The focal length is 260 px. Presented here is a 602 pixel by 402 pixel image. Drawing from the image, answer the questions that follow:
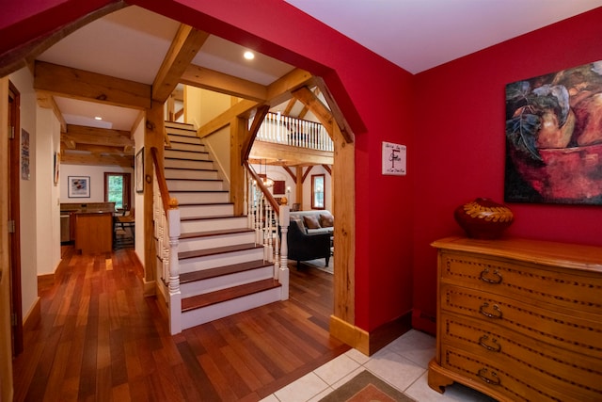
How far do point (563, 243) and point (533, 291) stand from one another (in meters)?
0.59

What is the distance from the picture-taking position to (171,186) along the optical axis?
4.04m

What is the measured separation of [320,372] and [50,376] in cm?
183

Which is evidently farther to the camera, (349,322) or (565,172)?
(349,322)

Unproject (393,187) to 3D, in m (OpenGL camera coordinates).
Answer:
(0.78, 0.11, -2.21)

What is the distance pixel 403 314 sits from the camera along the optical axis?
7.64 feet

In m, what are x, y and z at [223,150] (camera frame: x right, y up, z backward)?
(-1.30, 0.85, -4.39)

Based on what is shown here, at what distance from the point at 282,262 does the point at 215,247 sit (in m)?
0.91

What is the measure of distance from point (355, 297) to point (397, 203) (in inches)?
34.0

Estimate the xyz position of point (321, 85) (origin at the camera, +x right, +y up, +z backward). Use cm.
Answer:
(15, 84, -189)

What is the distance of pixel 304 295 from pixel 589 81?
2993 mm

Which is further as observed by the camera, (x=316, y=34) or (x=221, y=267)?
(x=221, y=267)

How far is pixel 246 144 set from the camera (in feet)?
12.6

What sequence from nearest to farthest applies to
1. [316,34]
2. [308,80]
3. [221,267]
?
[316,34], [308,80], [221,267]

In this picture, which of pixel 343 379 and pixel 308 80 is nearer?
pixel 343 379

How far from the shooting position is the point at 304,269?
4.29m

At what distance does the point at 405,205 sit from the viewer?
233 cm

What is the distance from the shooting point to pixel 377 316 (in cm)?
210

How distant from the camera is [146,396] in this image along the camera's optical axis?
1601mm

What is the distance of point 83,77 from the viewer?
271 centimetres

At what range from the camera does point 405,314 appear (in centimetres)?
235

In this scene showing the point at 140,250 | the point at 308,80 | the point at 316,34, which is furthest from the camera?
the point at 140,250

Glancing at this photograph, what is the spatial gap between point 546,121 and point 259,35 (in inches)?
73.0
